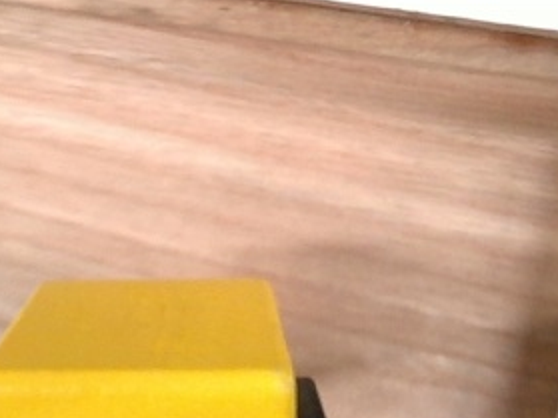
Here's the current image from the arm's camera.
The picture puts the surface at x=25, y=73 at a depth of 0.221 metres.
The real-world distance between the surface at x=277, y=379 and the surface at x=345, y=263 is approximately 0.114 metres.
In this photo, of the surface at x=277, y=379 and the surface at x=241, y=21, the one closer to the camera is the surface at x=277, y=379.
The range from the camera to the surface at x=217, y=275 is 0.234 metres.
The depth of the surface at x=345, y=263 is 0.231 metres.
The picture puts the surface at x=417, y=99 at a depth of 0.219 metres.
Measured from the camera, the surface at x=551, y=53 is 0.179 metres away.
